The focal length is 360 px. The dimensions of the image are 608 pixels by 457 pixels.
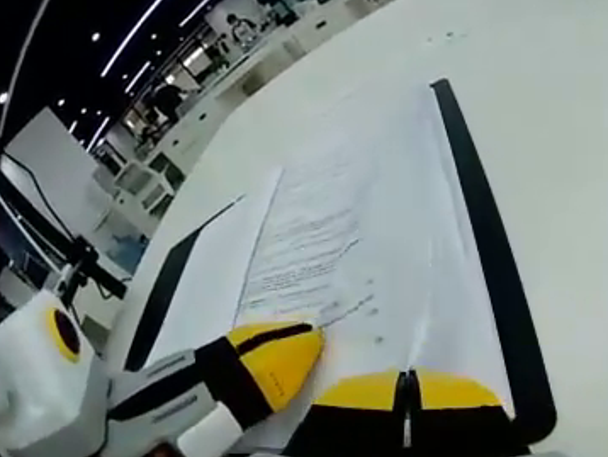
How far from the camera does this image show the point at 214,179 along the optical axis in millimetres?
664

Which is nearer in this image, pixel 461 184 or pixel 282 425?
pixel 282 425

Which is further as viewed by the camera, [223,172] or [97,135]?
[97,135]

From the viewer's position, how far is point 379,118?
0.324 m

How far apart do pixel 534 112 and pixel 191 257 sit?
428 millimetres

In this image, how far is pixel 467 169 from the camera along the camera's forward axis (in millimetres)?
207

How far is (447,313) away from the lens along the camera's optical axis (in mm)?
147

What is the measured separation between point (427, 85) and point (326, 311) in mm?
245

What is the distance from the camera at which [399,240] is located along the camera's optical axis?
7.82 inches

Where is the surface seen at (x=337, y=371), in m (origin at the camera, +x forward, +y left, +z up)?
(0.167, -0.014, -0.070)

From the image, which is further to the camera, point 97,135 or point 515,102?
point 97,135

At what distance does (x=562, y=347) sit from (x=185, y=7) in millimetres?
6642

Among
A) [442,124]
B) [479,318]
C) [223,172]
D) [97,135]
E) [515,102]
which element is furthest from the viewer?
[97,135]

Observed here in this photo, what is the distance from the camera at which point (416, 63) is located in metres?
0.387

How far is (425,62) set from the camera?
1.234 feet

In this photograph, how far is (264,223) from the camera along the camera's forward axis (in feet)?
1.119

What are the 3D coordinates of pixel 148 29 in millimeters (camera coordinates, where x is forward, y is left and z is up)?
(5071, 2889, 3238)

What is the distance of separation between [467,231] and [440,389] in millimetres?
105

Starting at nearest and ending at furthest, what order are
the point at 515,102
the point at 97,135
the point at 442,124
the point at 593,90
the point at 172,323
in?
the point at 593,90
the point at 515,102
the point at 442,124
the point at 172,323
the point at 97,135

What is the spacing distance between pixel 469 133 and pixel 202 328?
27.4 centimetres

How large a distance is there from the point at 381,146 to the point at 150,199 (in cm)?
338.9

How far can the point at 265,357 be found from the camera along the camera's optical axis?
16.9cm

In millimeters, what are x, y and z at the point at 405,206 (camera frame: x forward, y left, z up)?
(215, -62, 14)
